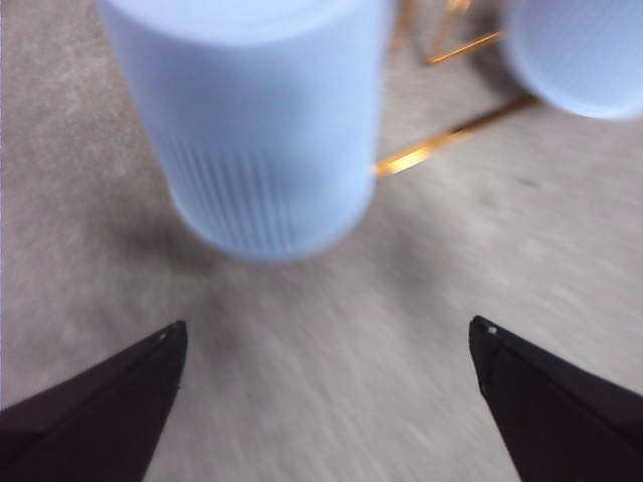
Q: distance between the spot at pixel (450,160) and the spot at pixel (627,251)? Report lengths in centimetres. Just the number. -> 10.1
depth of the spot at pixel (441,126)
Report lengths in centimetres. Just the number. -> 24.3
Taking the spot at pixel (208,179) as the reference, how far behind it is the spot at pixel (466,27) in depth? Report lengths in centimetres. Just the number. -> 12.8
